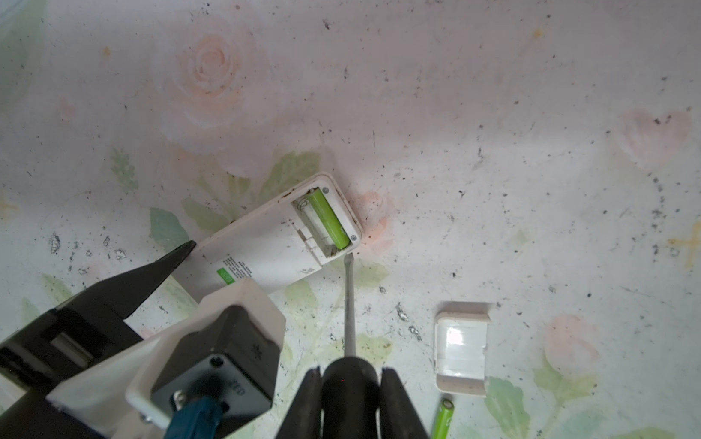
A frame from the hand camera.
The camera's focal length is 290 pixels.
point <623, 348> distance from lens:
19 centimetres
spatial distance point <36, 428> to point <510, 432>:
28 centimetres
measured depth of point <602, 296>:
19 centimetres
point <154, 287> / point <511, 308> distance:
23 centimetres
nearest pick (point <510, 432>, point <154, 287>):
Point <154, 287>
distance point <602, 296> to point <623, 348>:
4 centimetres
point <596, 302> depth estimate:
19 centimetres
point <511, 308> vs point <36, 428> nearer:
Point <36, 428>
